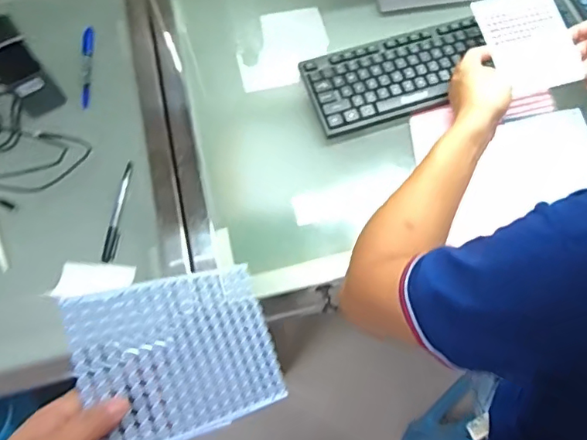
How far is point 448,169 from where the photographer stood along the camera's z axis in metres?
0.615

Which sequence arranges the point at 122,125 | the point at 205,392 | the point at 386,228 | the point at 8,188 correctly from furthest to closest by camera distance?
the point at 122,125
the point at 8,188
the point at 386,228
the point at 205,392

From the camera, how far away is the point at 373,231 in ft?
2.021

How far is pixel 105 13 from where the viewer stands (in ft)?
2.706

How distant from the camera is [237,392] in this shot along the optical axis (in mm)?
432

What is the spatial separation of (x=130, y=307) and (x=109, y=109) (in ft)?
1.428

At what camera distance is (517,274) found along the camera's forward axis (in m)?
0.416

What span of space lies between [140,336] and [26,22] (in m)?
0.596

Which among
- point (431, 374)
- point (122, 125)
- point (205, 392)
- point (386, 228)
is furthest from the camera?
point (431, 374)

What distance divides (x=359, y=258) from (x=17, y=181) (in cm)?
41.4

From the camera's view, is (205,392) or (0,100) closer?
(205,392)

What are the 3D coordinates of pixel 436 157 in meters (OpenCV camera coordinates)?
(0.173, -0.075, 0.625)

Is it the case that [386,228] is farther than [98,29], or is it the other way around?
[98,29]

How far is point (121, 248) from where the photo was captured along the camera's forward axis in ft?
2.254

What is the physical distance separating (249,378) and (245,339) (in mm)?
31

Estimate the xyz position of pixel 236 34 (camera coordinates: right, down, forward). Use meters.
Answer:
(-0.097, -0.333, 0.974)

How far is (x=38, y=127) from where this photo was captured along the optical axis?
2.503ft

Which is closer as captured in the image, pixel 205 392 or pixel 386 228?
pixel 205 392

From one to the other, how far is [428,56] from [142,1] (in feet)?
1.445

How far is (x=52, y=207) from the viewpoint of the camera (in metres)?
0.713

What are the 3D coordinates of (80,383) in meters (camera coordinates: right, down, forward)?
(-0.137, 0.106, 0.374)

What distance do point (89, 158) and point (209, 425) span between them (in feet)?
1.424

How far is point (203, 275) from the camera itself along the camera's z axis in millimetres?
460
